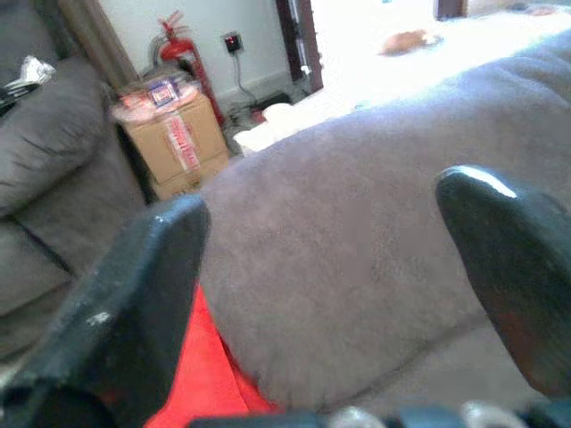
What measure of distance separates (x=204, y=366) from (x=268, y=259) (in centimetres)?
13.0

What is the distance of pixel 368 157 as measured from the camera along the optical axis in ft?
1.185

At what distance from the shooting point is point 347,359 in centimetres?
30.1

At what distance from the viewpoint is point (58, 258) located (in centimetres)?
85.2

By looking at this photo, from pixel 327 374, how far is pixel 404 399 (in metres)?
0.074

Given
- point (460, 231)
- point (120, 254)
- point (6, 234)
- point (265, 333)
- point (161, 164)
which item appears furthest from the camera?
point (161, 164)

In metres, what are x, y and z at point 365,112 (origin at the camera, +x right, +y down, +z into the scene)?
(0.097, -0.121, 0.431)

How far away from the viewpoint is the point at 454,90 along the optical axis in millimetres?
432

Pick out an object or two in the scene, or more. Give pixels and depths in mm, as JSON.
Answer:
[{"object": "armrest", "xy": [357, 223], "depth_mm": 324}]

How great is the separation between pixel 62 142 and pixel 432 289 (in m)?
0.719

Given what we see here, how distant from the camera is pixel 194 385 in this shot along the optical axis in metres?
0.336

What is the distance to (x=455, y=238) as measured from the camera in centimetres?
9.9

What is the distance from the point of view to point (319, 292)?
303mm

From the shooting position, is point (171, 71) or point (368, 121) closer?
point (368, 121)

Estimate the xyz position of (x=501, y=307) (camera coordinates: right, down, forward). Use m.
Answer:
(0.049, 0.021, 0.080)

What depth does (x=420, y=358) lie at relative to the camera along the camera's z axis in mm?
328

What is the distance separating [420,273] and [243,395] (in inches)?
7.75

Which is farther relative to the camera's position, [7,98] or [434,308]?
[7,98]
